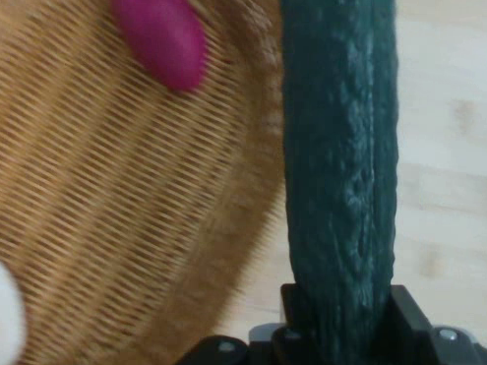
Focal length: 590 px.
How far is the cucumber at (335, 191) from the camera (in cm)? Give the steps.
Physical size ~ 2.8 cm
Edges: (286, 193), (396, 189)
Size in pixels = sqrt((396 - 286)**2 + (193 - 189)**2) = 110 px
Distance = focal length * physical size / size in pixels = 590 * 2.8 / 110 = 15.0 cm
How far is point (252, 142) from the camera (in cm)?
39.0
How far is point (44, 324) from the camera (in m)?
0.38
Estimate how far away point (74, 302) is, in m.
0.38
